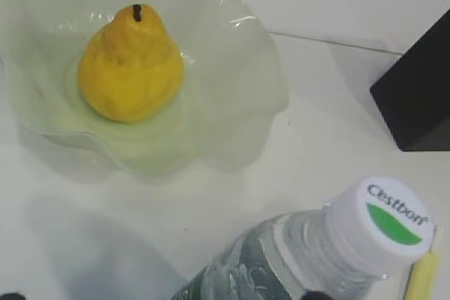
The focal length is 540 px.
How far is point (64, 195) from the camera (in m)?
0.352
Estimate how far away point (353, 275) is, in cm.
19.6
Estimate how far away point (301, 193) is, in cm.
42.1
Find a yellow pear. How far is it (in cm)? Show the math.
Position in the image: (133, 67)
Edge pixels: (92, 106), (168, 34)
Apparent span = √((168 - 92)² + (106 - 34)²) = 105 px
Physical span ≈ 7.1 cm
Distance from the camera = focal length × physical span / apparent span = 540 × 7.1 / 105 = 36.5 cm
